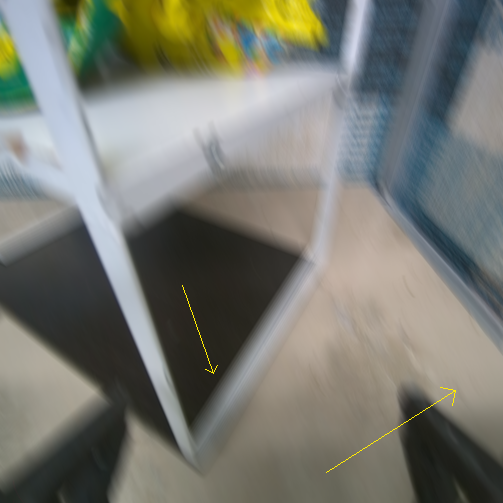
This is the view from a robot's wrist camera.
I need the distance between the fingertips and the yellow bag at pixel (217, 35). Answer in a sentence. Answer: The gap from the gripper tips to the yellow bag at pixel (217, 35) is around 17.8 centimeters.
